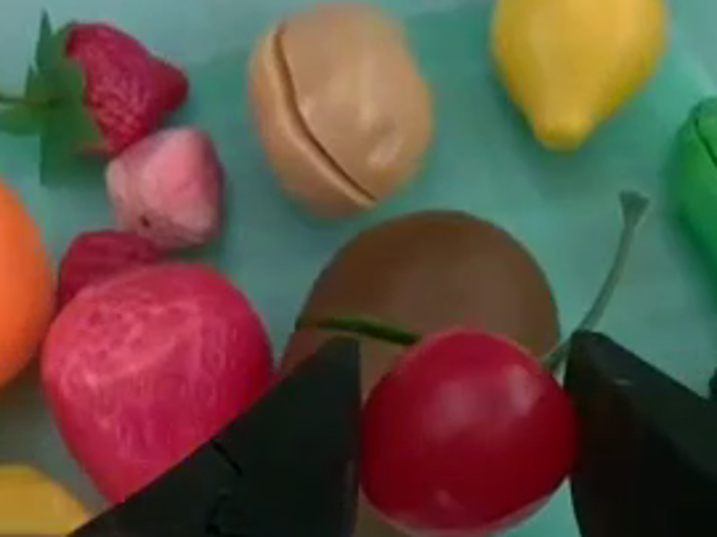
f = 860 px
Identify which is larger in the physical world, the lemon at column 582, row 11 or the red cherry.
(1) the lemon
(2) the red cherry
1
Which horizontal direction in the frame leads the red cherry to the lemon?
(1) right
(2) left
1
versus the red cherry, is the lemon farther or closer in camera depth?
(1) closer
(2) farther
2
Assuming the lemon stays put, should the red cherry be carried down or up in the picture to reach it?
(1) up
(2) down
1
